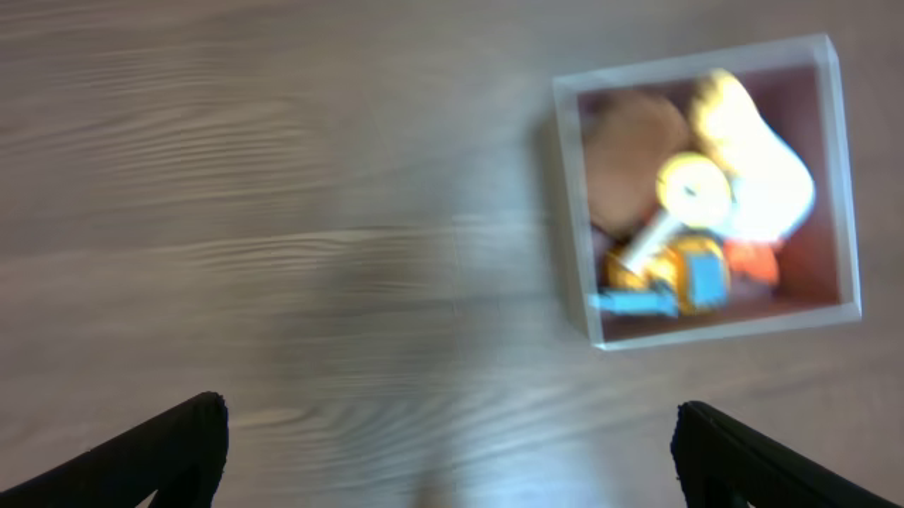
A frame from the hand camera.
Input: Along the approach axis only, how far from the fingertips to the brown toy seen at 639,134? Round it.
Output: 11 in
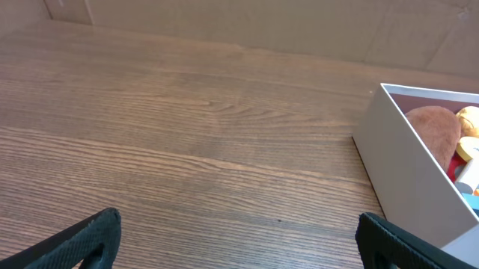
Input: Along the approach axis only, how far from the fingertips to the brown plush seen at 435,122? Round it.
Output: 7 in
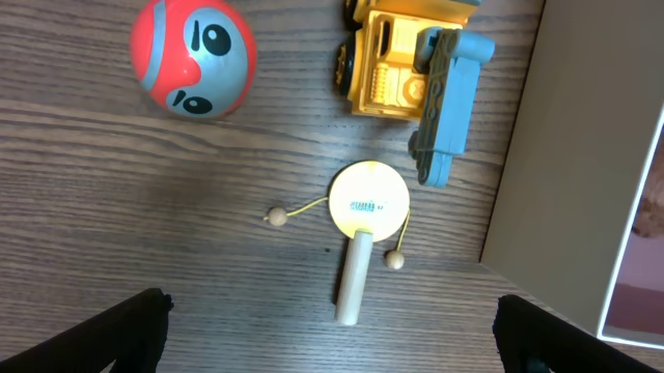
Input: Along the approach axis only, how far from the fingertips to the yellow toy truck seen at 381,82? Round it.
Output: 3 in
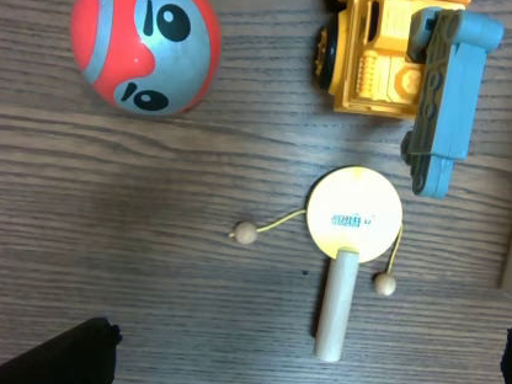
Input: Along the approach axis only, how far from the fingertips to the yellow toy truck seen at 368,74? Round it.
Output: 3 in
